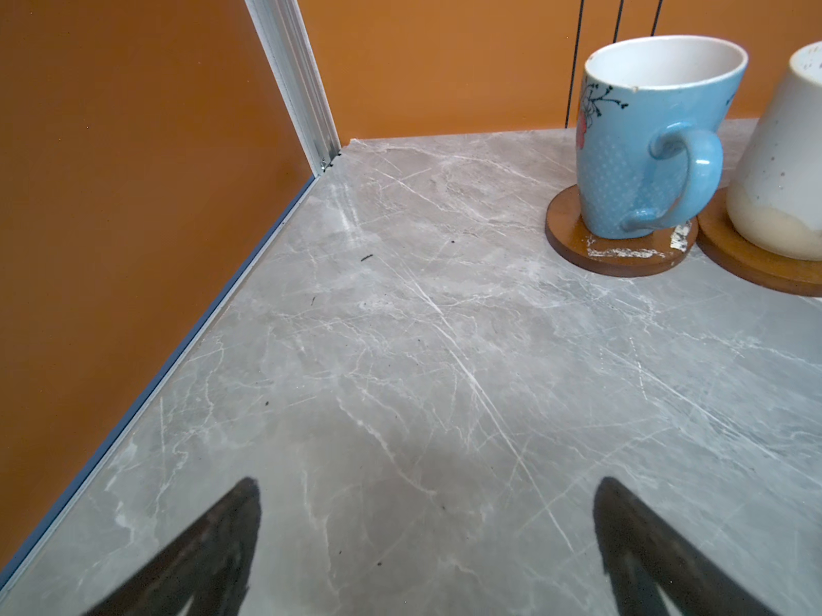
How far do the fingertips need to slide left or right to match up with the brown disc (mm)? Roughly is fine. right by 142 mm
whats the distance to the light blue cup from the gripper fingers
(in mm) Roughly is fine. about 209 mm
how far forward along the approach axis is the brown disc relative to the finger tips
(in mm) Roughly is fine. about 179 mm
